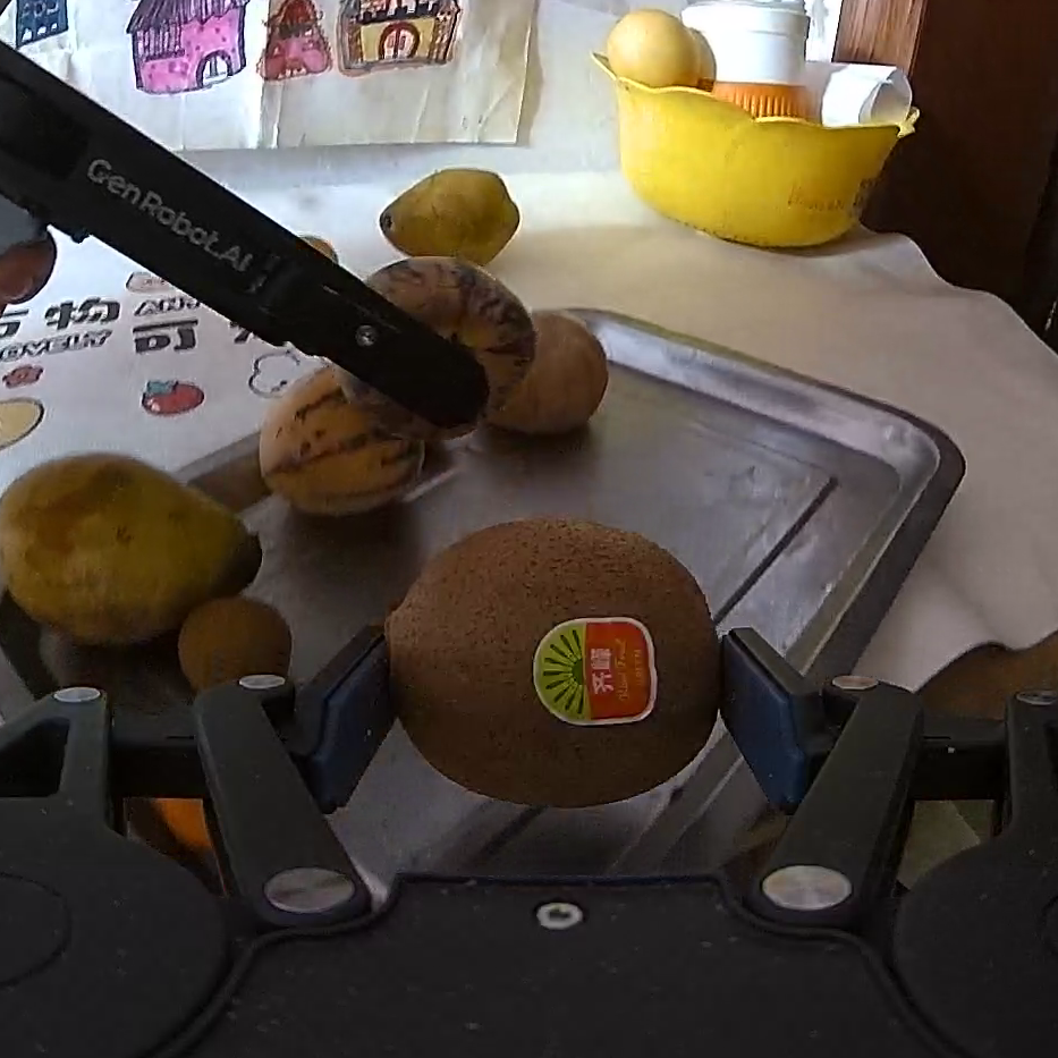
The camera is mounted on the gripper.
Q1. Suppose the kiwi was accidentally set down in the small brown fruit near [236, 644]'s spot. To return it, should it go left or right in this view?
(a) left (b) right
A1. (b)

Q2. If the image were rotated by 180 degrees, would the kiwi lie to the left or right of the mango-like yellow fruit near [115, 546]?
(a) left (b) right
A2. (a)

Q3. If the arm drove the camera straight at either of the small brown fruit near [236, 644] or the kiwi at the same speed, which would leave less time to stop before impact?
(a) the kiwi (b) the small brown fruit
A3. (a)

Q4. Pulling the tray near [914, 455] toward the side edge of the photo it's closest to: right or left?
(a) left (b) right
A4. (b)

